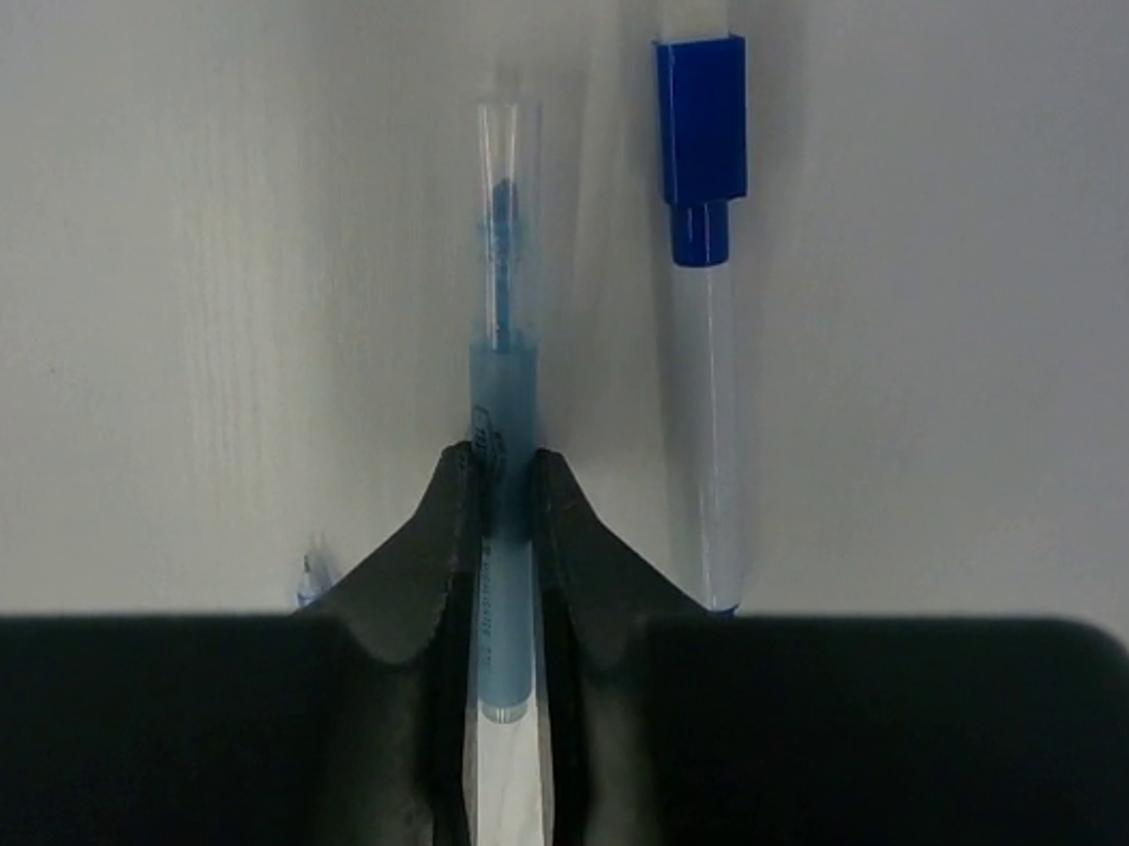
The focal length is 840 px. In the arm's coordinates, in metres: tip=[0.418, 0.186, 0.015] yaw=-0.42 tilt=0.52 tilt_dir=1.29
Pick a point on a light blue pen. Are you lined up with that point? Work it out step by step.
Light blue pen: at (502, 358)
Spot straight below the gripper: (508, 465)
Gap right in the picture ≈ -0.001 m
Gap up in the picture ≈ 0.022 m
Picture right, in the arm's axes = (cos(yaw), sin(yaw)) = (cos(-0.42), sin(-0.42)) = (0.913, -0.408)
Picture up, in the arm's axes = (-sin(yaw), cos(yaw)) = (0.408, 0.913)
Move = gap right × picture right + gap up × picture up = -0.001 × (0.913, -0.408) + 0.022 × (0.408, 0.913) = (0.008, 0.020) m
Target = tip + move = (0.418, 0.186) + (0.008, 0.020) = (0.426, 0.206) m
Distance to move = √(0.008² + 0.020²) = 0.022 m
Lined up (within 0.02 m)? 0.022 ≥ 0.02, so no
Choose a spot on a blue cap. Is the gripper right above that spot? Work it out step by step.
Blue cap: at (703, 73)
Spot straight below the gripper: (508, 465)
Gap right in the picture ≈ 0.028 m
Gap up in the picture ≈ 0.066 m
Picture right, in the arm's axes = (cos(yaw), sin(yaw)) = (cos(-0.42), sin(-0.42)) = (0.913, -0.408)
Picture up, in the arm's axes = (-sin(yaw), cos(yaw)) = (0.408, 0.913)
Move = gap right × picture right + gap up × picture up = 0.028 × (0.913, -0.408) + 0.066 × (0.408, 0.913) = (0.052, 0.049) m
Target = tip + move = (0.418, 0.186) + (0.052, 0.049) = (0.470, 0.235) m
Distance to move = √(0.052² + 0.049²) = 0.071 m
Lined up (within 0.02 m)? 0.071 ≥ 0.02, so no
